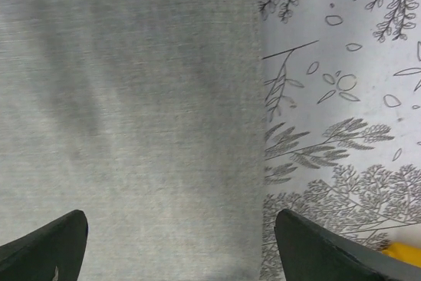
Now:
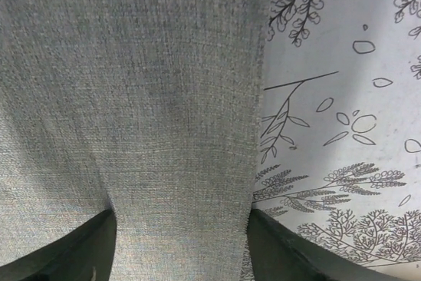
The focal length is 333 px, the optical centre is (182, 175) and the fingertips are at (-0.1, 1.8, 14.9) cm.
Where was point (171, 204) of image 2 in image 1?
[201, 161]
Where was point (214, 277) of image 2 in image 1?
[240, 238]
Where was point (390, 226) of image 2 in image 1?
[390, 182]
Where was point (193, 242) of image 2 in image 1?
[221, 200]
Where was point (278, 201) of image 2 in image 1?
[288, 158]
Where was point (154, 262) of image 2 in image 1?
[189, 222]
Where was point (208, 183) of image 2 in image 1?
[229, 139]
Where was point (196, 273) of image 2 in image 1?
[225, 235]
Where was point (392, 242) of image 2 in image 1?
[396, 200]
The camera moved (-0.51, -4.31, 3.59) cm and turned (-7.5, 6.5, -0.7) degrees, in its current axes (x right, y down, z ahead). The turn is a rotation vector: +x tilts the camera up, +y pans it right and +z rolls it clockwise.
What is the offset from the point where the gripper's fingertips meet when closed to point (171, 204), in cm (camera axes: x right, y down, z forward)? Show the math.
Match in image 1: (201, 161)
Lens distortion: small
Corrected for the turn = (201, 161) rotated by (7.5, -6.5, 0.7) degrees = (164, 117)
Shift in y = 117 − 204 = -87 px
Pixels from centre = 117 − 175 = -58 px
Depth = (focal length × move down − pixels from centre × move ahead) / shift = (333 × (-4.31) − (-58) × 3.59) / (-87) = (-1435.23 − (-208.22)) / (-87) = -1227.01 / (-87) = 14.1 cm
Right of the camera = (x − centre x) × depth / focal length = (171 − 182) × 14.1 / 333 = -0.5 cm
Down from the camera = (y − centre y) × depth / focal length = (204 − 175) × 14.1 / 333 = 1.2 cm
From the fingertips = (right, down, depth) − fingertips = (-0.5, 1.2, 14.1) − (-0.1, 1.8, 14.9) = (-0.4, -0.6, -0.8) cm
If I closed now, would that point be between the fingertips? maybe
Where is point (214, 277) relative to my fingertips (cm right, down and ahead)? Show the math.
Match in image 1: (240, 238)
Lens distortion: small
Corrected for the turn = (240, 238) rotated by (7.5, -6.5, 0.7) degrees = (201, 194)
Shift in y = 194 − 277 = -83 px
Pixels from centre = 194 − 175 = 19 px
Depth = (focal length × move down − pixels from centre × move ahead) / shift = (333 × (-4.31) − 19 × 3.59) / (-83) = (-1435.23 − 68.21) / (-83) = -1503.44 / (-83) = 18.1 cm
Right of the camera = (x − centre x) × depth / focal length = (214 − 182) × 18.1 / 333 = 1.7 cm
Down from the camera = (y − centre y) × depth / focal length = (277 − 175) × 18.1 / 333 = 5.5 cm
From the fingertips = (right, down, depth) − fingertips = (1.7, 5.5, 18.1) − (-0.1, 1.8, 14.9) = (1.8, 3.7, 3.2) cm
If I closed now, would that point be between the fingertips? no
